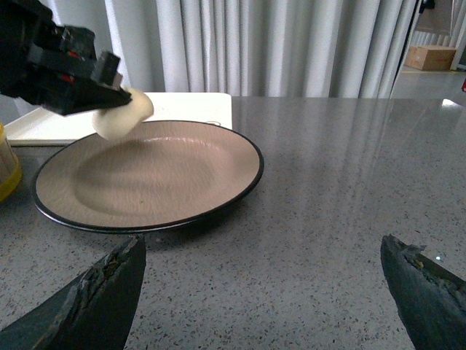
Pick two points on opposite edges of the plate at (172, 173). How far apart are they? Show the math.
True size ≈ 21.2 cm
Opposite edges: (34, 200), (261, 154)
Size in pixels = √((261 - 34)² + (200 - 154)²) = 232 px
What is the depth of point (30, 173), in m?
0.367
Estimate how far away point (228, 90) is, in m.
0.708
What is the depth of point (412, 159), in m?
0.425
